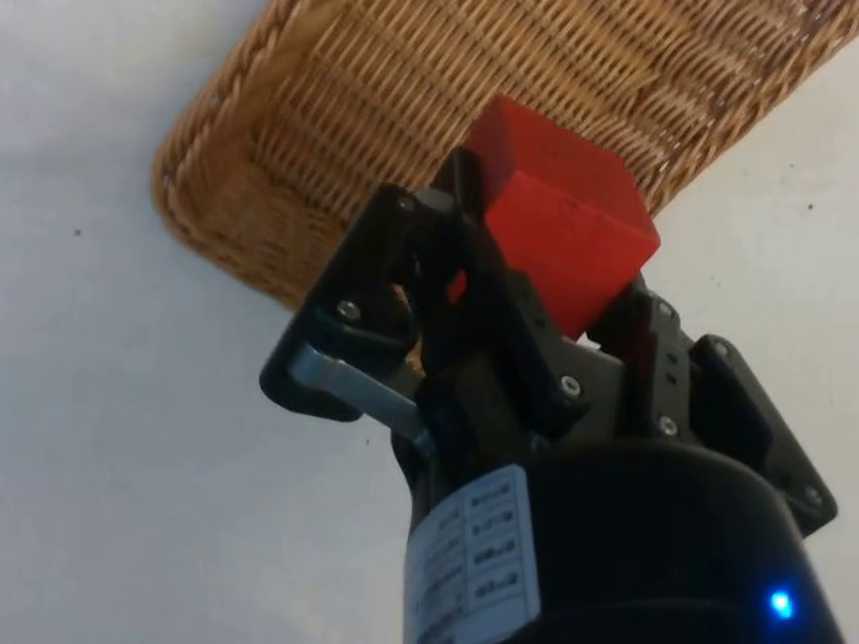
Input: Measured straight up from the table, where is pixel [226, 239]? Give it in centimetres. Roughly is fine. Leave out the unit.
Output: 6
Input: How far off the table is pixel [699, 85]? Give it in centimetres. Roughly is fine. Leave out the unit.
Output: 4
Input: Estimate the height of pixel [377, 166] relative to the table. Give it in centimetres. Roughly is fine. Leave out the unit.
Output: 2
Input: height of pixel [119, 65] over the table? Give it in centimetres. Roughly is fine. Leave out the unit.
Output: 0
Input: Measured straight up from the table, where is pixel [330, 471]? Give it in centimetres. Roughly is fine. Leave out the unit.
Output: 0
